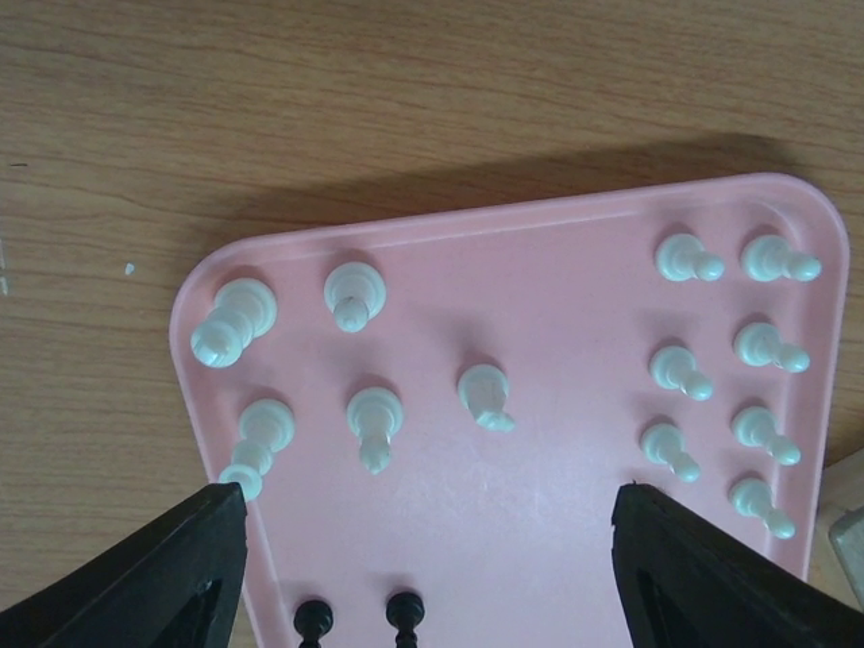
Input: After going 1 inch forward, am I still short of the pink tray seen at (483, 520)? True or false?
Output: true
Input: In this picture, the pink tray is left of the gripper or right?
Output: right
Input: Give the vertical distance between the gripper's pointing direction and the pink tray in the hand-mounted camera view. Measure in inches.
Output: down 3.3
